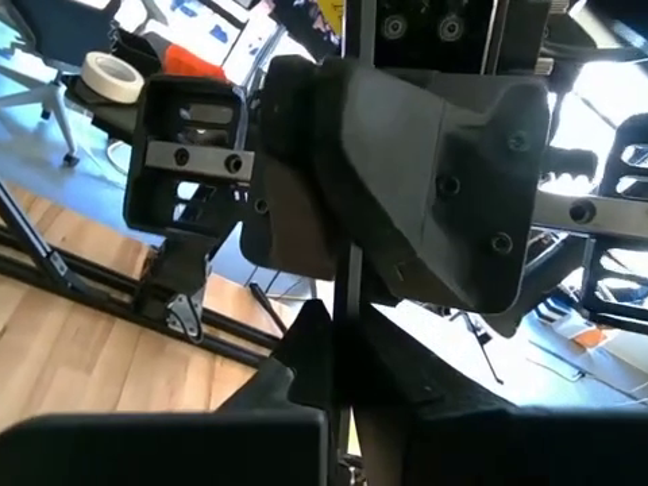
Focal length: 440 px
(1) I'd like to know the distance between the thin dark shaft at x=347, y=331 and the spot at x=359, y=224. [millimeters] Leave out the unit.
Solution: 22
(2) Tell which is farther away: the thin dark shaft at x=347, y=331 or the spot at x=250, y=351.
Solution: spot at x=250, y=351
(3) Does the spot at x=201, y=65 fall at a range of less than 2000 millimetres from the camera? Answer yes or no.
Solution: Yes.
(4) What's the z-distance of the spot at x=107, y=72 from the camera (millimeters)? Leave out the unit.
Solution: 832
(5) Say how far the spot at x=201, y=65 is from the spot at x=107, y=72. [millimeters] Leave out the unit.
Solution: 318
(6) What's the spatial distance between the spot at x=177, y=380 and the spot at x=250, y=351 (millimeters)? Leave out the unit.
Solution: 150
